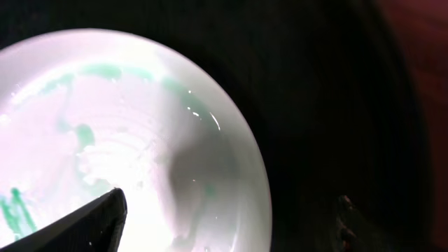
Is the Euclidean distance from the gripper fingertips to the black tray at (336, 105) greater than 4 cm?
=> Yes.
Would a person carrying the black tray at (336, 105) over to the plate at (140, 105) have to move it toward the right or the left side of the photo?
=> Left.
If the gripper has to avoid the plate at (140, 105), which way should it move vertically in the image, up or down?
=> Down.
